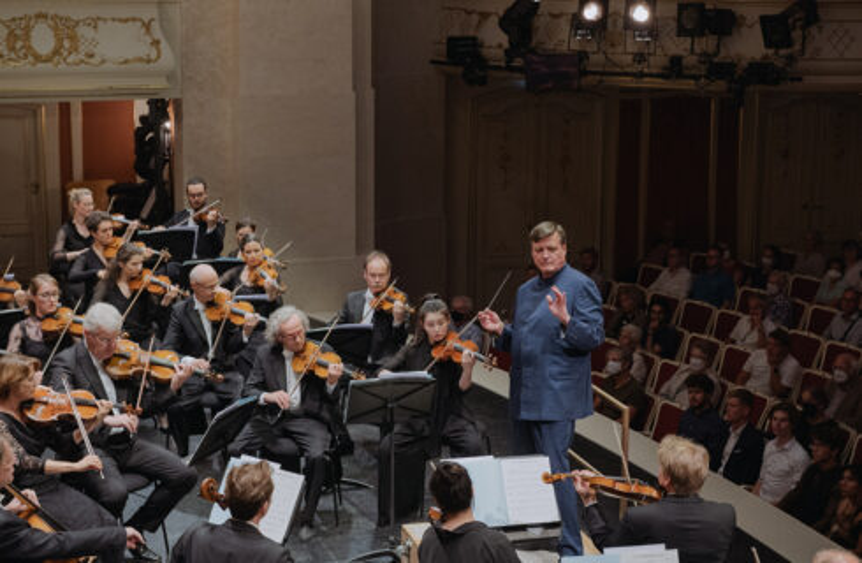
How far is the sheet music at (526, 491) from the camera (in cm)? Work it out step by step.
Endpoints: (523, 456), (535, 524)
Real size ≈ 28.0 cm
Size in pixels = √((535 − 523)² + (524 − 456)²) = 69 px
Focal length ≈ 1240 px
Depth = focal length × real size ÷ size in pixels = 1240 × 28.0 ÷ 69 = 503.2 cm
